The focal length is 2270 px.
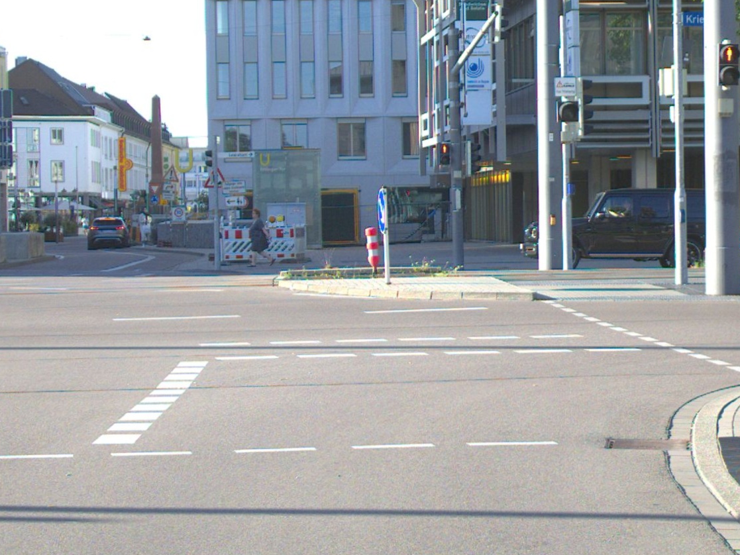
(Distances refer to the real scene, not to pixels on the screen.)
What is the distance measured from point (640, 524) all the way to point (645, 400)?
6.07 m

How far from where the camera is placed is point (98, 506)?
1109cm

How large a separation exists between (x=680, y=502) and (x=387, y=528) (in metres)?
1.70

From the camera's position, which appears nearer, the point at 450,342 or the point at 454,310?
the point at 450,342

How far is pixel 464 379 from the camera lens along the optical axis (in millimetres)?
18396

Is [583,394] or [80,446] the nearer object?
[80,446]

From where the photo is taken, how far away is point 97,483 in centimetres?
1189

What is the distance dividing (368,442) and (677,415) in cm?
264

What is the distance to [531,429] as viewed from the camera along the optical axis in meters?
14.4

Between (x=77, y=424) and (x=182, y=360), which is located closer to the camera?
(x=77, y=424)

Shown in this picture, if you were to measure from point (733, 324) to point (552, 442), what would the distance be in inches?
432

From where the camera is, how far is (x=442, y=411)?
15.6 metres

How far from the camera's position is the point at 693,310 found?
26621 millimetres

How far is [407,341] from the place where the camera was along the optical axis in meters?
22.8

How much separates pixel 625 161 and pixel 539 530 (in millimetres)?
64913

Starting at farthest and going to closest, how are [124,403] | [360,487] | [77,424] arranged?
[124,403], [77,424], [360,487]

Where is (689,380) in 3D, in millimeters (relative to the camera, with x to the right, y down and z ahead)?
(2580, 823, 18251)

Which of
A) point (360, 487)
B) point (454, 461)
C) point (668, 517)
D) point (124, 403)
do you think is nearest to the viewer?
point (668, 517)

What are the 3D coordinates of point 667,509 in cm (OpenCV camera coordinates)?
(143, 111, 1091)

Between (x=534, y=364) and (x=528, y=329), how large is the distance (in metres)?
4.63

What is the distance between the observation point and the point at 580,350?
21.4m

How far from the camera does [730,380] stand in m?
18.1

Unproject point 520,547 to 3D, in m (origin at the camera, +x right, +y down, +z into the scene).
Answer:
(0.65, 1.15, 9.79)
